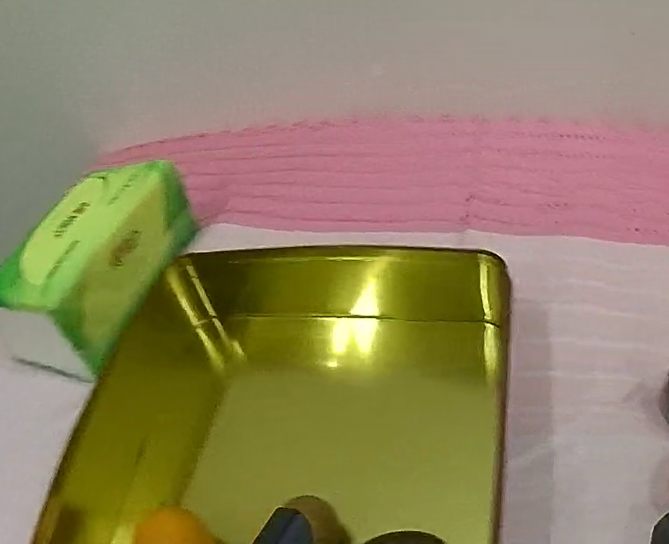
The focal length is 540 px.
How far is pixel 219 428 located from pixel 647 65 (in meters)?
0.371

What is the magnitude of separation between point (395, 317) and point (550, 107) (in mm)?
232

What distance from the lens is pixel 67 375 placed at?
1.017 feet

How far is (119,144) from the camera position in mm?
548

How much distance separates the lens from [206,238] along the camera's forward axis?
0.369m

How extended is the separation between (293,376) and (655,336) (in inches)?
7.14

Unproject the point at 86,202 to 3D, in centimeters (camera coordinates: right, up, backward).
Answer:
(-16.4, 5.0, -32.8)

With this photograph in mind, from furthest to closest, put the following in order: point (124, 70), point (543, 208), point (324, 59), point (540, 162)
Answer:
point (124, 70), point (324, 59), point (540, 162), point (543, 208)

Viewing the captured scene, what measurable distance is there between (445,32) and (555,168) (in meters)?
0.135

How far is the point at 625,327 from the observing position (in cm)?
23.9

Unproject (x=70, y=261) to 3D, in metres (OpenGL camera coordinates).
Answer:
(-0.153, 0.012, -0.286)

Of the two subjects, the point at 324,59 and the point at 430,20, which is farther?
the point at 324,59

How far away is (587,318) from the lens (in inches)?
9.80

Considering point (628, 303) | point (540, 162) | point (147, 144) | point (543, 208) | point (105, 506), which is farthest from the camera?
point (147, 144)

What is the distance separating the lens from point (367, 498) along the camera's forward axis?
0.680ft

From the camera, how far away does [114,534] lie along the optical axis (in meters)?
0.218

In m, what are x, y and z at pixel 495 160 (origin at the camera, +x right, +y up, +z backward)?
(0.109, 0.080, -0.364)

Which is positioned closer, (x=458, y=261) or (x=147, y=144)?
(x=458, y=261)

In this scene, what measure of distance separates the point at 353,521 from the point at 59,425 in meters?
0.190

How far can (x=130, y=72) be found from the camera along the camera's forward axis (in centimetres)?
48.3

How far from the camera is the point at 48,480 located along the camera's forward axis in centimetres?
25.3

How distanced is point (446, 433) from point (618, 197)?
202 millimetres
